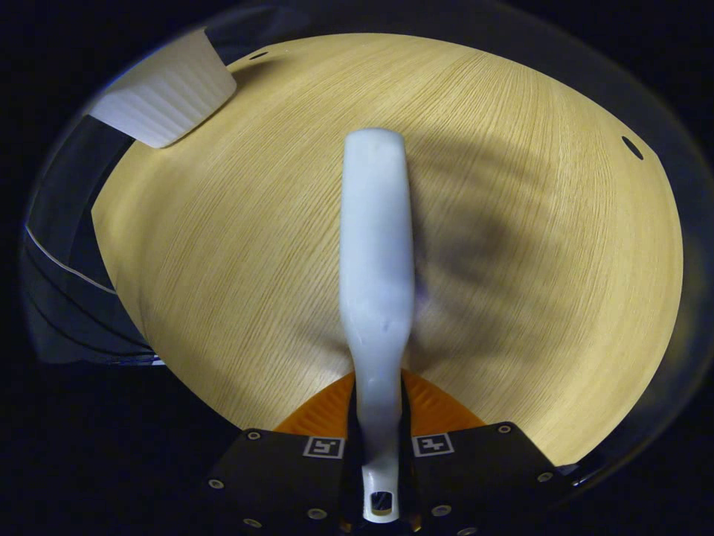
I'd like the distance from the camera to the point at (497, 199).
Roughly 143 millimetres.

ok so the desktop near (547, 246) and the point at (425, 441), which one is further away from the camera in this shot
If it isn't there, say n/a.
The desktop near (547, 246).

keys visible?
No.

